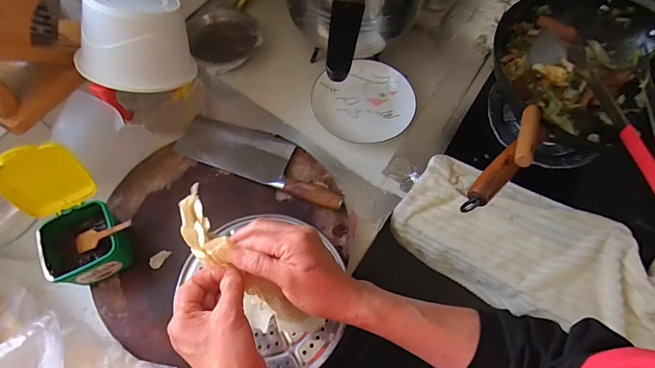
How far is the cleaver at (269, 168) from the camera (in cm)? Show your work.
Edge pixels: (178, 138), (343, 199)
True size ≈ 29.9 cm
Size in pixels = √((343 - 178)² + (199 - 138)²) = 176 px
Focal length ≈ 390 px
Depth = focal length × true size / size in pixels = 390 × 29.9 / 176 = 66.3 cm
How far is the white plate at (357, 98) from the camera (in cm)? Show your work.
Edge pixels: (310, 101), (416, 101)
True size ≈ 20.7 cm
Size in pixels = 416 - 310 = 106 px
Depth = focal length × true size / size in pixels = 390 × 20.7 / 106 = 76.2 cm
